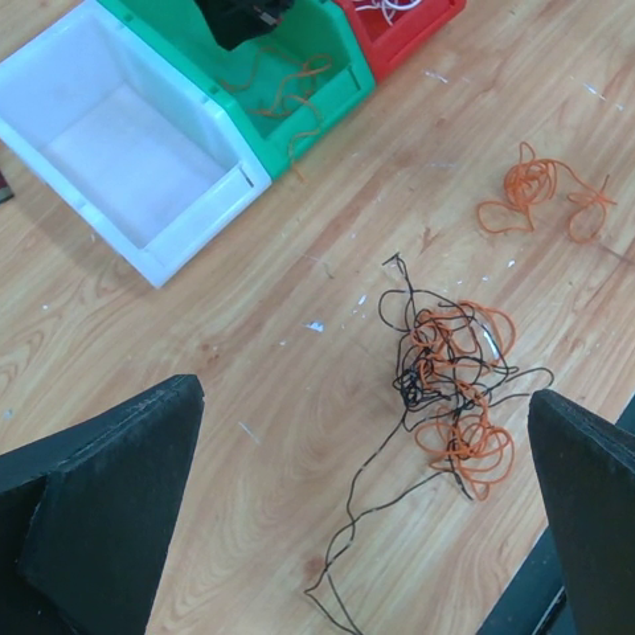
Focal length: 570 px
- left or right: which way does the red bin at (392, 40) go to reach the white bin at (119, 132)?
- Left.
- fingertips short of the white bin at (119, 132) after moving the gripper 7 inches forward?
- Yes.
